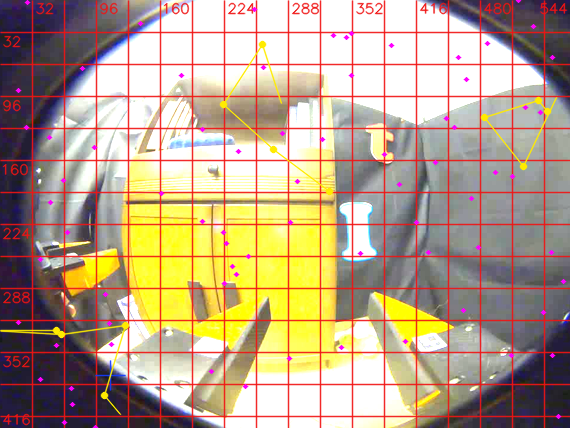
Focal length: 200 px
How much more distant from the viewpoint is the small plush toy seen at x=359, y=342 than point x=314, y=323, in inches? 3.7
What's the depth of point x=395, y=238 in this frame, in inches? 40.7
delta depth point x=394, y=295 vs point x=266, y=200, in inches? 20.6
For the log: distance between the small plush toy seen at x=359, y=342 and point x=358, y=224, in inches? 28.2
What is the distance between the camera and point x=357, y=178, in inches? 41.9
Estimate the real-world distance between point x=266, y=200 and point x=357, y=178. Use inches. 31.9
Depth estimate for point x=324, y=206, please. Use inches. 17.6
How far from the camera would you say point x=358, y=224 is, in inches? 40.3
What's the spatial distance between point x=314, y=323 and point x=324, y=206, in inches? 13.8
